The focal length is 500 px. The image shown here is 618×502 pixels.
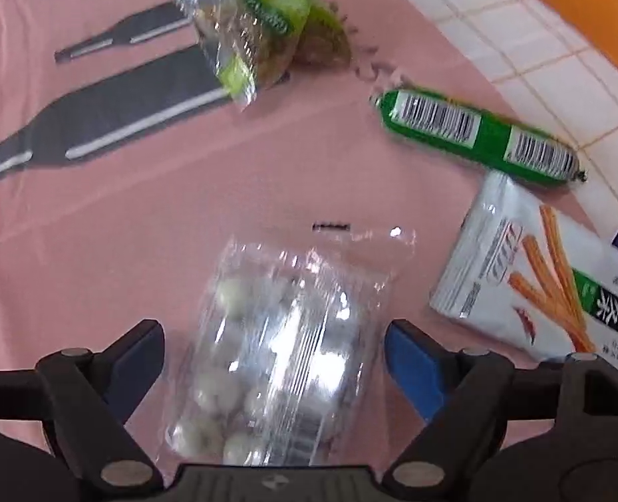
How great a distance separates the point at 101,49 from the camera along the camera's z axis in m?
0.22

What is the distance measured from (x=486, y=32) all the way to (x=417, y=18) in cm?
3.8

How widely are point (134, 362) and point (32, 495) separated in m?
0.07

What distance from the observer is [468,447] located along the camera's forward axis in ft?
0.23

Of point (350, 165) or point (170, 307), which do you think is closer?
point (170, 307)

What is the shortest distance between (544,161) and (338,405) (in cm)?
12.0

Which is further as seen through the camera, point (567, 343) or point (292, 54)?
point (292, 54)

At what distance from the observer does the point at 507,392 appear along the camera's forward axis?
92 mm

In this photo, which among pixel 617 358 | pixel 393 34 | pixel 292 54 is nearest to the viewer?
pixel 617 358

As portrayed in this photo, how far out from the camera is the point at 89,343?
16.0cm

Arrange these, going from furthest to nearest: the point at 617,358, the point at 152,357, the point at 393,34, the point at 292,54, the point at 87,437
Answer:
the point at 393,34, the point at 292,54, the point at 617,358, the point at 152,357, the point at 87,437

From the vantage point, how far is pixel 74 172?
18.8cm

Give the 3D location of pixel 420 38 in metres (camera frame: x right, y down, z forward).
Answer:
(0.056, -0.103, 0.224)

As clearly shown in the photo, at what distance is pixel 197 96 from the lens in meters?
0.20

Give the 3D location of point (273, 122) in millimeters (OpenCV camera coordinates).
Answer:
(-14, -53, 200)

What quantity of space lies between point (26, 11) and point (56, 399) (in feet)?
0.83

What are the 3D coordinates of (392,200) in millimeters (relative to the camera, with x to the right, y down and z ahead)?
(32, -19, 187)

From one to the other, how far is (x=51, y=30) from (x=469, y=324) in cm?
24.7

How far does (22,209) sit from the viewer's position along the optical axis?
0.591 ft

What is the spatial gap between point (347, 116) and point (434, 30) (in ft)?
0.25

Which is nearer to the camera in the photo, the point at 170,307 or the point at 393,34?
the point at 170,307

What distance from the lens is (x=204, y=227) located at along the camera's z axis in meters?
0.18

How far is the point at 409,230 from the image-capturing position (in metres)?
0.18
